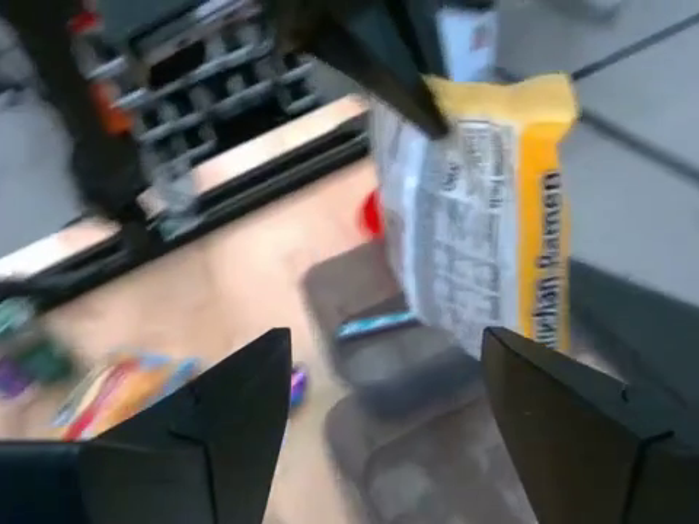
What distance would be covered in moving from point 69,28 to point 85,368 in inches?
14.27

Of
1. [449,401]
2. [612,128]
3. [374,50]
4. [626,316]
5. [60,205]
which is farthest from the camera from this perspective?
[60,205]

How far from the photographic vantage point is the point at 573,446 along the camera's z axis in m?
0.072

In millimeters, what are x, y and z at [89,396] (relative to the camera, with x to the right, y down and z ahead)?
(-252, 131, 448)

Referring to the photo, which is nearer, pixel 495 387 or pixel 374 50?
pixel 495 387

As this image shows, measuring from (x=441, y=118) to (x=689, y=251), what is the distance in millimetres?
1585

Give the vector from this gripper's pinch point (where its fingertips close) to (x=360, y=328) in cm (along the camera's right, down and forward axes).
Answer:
(0.2, 4.7, 36.0)

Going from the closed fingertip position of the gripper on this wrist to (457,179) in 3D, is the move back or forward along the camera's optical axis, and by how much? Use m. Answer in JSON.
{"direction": "forward", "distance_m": 0.083}

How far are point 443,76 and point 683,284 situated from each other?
149.6 cm

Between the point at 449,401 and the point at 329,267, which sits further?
the point at 329,267

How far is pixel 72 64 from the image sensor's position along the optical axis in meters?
0.434

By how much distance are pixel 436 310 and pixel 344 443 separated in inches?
6.65

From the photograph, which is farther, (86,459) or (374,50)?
(374,50)

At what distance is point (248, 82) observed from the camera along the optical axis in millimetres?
2150

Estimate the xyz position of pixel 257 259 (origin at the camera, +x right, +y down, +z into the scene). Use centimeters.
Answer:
(-11.7, -0.3, 59.3)

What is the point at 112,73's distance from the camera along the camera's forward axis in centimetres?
193.3

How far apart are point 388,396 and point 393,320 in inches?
4.38

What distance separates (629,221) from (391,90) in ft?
5.366

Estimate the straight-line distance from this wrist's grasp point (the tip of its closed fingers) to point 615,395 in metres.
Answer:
0.050

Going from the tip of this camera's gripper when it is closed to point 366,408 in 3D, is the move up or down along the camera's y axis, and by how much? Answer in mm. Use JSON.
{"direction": "down", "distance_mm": 94}

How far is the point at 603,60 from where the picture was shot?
2222 millimetres

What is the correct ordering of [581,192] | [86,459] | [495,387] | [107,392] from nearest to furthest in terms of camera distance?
[86,459], [495,387], [107,392], [581,192]

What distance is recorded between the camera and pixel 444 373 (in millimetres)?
373

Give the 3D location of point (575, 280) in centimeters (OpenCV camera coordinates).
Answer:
(41.5, 3.4, 86.7)

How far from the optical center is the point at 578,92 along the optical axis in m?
2.098

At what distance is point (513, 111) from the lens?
15.7 cm

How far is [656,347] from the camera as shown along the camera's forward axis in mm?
756
